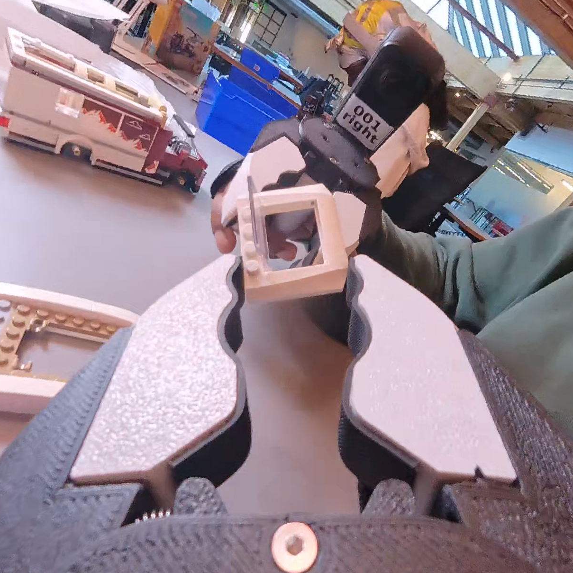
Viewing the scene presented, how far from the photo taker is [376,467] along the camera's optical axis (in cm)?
7.0

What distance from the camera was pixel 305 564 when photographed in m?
0.05

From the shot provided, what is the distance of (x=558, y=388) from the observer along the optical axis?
0.25 m

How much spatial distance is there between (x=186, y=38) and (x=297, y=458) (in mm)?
1502

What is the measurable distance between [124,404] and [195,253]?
0.885 ft

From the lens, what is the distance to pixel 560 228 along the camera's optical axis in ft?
1.22

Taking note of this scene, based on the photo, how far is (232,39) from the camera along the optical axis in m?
4.75

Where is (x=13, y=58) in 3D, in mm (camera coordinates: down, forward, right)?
(-163, 278, -195)

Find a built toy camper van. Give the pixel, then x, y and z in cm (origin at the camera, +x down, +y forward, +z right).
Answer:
(88, 122), at (-13.8, 32.7, -16.7)

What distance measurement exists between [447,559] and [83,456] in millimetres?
58

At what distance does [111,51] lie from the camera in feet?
3.13

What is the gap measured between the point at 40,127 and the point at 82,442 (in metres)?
0.33

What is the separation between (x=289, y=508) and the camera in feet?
0.62

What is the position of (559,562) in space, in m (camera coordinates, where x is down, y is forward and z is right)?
(0.038, 0.051, 0.037)

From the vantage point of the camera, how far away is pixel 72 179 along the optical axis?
0.32 meters
